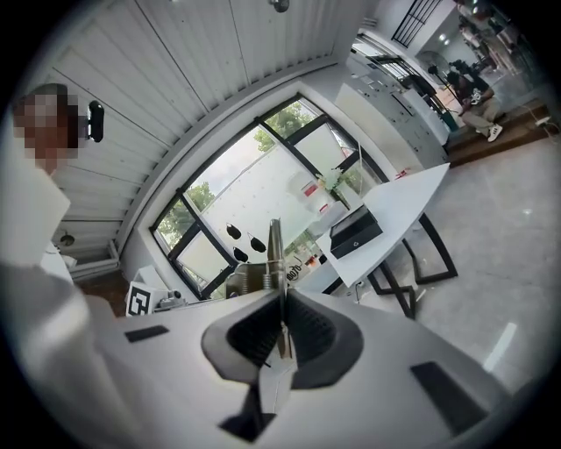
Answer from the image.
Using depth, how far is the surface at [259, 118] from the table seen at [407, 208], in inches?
~91.7in.
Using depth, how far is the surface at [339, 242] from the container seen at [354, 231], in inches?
~3.2in.
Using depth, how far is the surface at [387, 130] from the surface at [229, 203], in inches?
~94.0in.
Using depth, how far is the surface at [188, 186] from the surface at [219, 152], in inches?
~29.8in.
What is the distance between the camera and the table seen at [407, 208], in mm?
~427mm.
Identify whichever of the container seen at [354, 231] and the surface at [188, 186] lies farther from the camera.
The surface at [188, 186].
